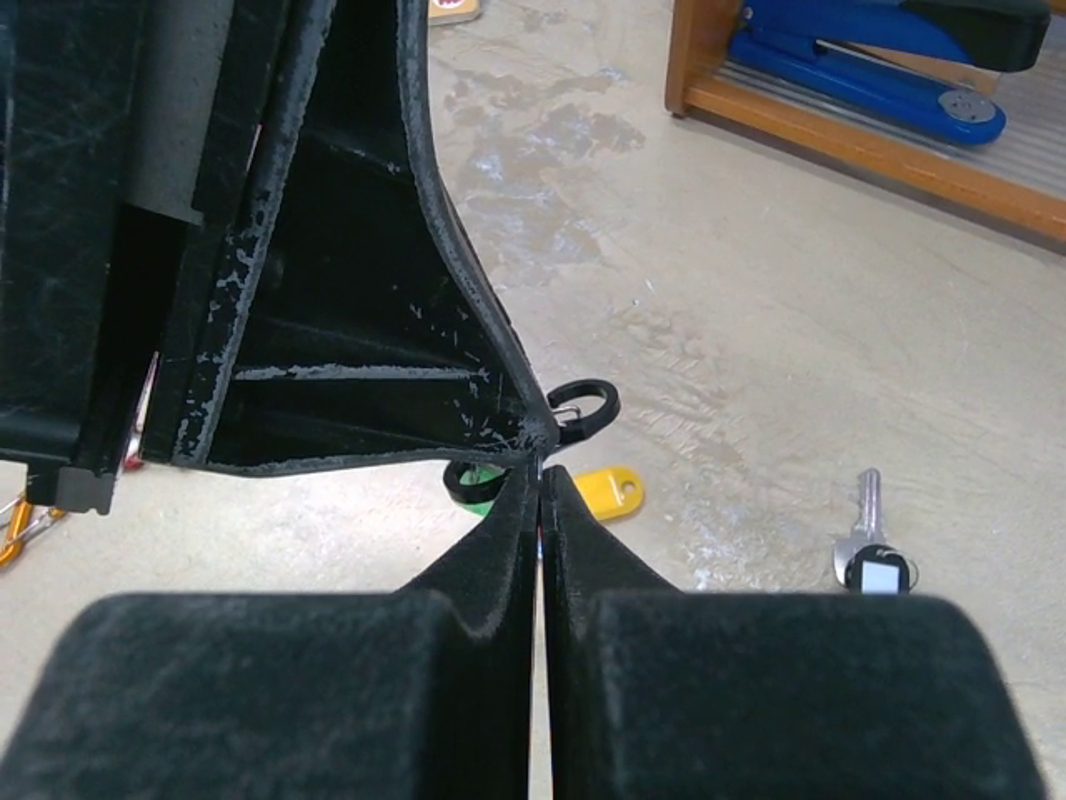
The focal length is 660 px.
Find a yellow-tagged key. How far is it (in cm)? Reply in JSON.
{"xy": [612, 490], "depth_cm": 28.0}
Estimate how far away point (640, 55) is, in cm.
40.6
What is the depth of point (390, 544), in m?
0.28
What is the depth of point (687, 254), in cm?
33.6
